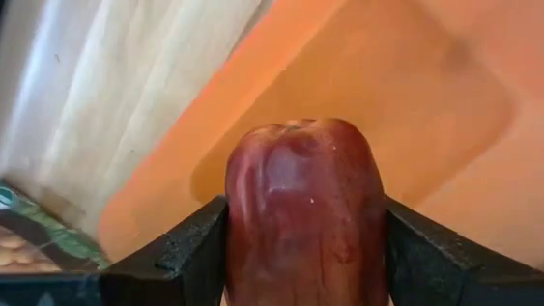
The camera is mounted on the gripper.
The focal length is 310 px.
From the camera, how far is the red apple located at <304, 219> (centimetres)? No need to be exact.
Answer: 8
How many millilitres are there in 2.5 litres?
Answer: 2500 millilitres
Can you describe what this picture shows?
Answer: A black gripper holds a shiny dark red object above a smooth orange surface, with a pale, streaked surface and part of a colourful printed item to the left.
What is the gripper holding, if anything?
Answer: A shiny, dark red, rounded object
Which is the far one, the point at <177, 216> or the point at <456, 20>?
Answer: point at <177, 216>
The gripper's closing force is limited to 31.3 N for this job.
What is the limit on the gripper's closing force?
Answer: The closing force is limited to 31.3 N.
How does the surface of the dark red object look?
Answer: Smooth and glossy, with small pale specks
